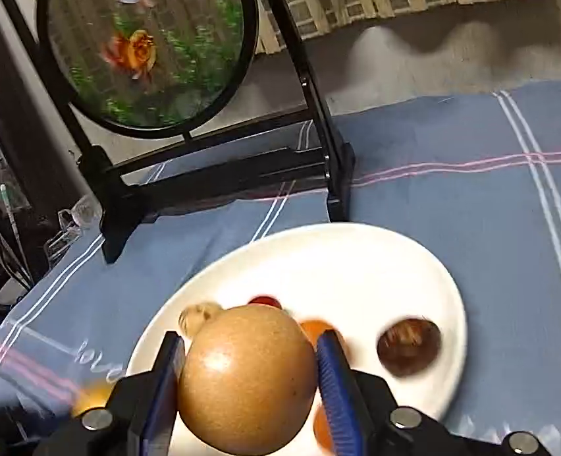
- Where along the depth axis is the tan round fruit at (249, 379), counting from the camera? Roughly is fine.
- approximately 4 inches
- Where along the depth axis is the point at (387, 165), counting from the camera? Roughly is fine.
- approximately 18 inches
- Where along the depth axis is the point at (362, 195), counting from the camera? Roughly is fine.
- approximately 17 inches
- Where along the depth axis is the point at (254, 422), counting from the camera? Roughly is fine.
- approximately 4 inches
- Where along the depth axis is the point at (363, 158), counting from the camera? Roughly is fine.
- approximately 20 inches
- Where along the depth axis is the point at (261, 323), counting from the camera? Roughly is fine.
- approximately 4 inches
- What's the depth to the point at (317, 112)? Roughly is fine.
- approximately 16 inches
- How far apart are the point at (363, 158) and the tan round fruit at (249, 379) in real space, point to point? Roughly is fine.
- approximately 17 inches
